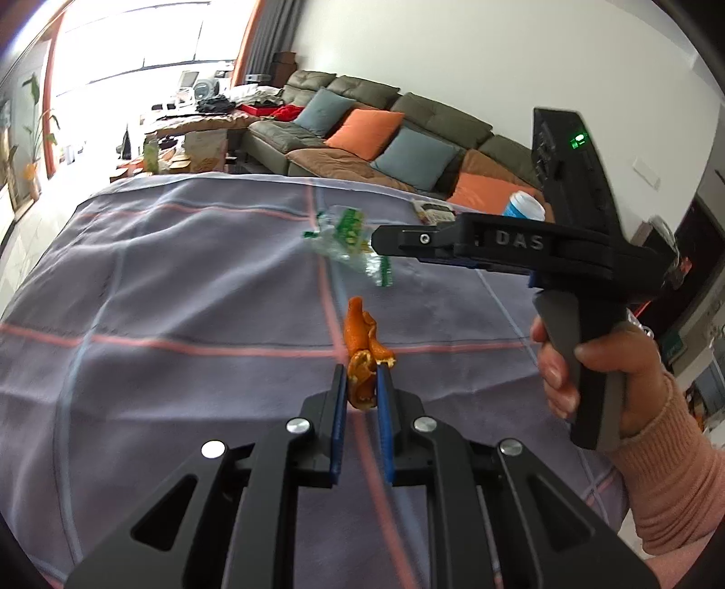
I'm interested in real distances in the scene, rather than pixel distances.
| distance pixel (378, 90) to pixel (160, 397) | 2.23 m |
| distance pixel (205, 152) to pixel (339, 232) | 0.93 m |
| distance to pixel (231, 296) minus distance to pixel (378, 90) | -1.47 m |
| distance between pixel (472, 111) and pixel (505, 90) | 0.28 m |
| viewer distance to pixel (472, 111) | 1.40 m |
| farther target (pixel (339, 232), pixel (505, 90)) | pixel (505, 90) |
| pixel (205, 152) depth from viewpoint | 0.78 m |
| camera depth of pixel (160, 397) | 0.11 m |
